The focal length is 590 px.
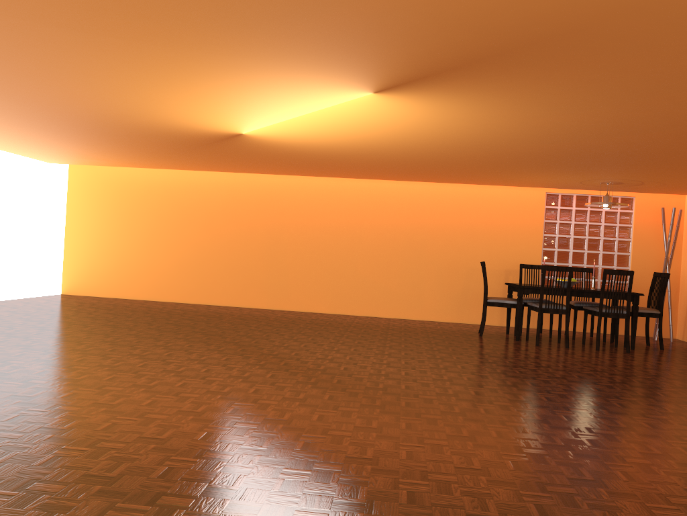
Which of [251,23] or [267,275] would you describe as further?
[267,275]

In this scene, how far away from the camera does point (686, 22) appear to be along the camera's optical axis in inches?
85.9

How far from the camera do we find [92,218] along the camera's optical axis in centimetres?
806

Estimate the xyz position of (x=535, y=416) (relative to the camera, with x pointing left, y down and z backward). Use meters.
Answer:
(-1.01, 0.83, -3.13)

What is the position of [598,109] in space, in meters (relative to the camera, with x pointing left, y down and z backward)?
(-1.48, -0.86, -3.45)

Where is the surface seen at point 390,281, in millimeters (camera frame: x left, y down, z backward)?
(-609, 307, -7661)

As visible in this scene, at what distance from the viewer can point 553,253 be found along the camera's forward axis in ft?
24.5

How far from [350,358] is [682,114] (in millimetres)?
2709

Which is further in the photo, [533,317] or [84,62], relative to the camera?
[533,317]

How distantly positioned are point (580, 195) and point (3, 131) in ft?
21.0

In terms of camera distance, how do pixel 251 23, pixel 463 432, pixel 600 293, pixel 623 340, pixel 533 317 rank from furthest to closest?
1. pixel 533 317
2. pixel 623 340
3. pixel 600 293
4. pixel 463 432
5. pixel 251 23

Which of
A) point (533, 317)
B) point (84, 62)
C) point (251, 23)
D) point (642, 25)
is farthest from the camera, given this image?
point (533, 317)

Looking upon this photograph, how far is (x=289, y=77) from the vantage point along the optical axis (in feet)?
10.5

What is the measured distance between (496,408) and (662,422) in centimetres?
86

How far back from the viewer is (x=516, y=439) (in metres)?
2.70

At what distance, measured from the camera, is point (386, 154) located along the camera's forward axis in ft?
17.7

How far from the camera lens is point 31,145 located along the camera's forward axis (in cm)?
621

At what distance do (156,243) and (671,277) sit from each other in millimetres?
6589

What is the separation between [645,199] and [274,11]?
644 centimetres

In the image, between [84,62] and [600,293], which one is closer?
[84,62]

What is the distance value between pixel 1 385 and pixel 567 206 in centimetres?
647

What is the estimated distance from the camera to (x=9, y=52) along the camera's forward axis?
305cm

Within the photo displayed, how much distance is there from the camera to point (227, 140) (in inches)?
205
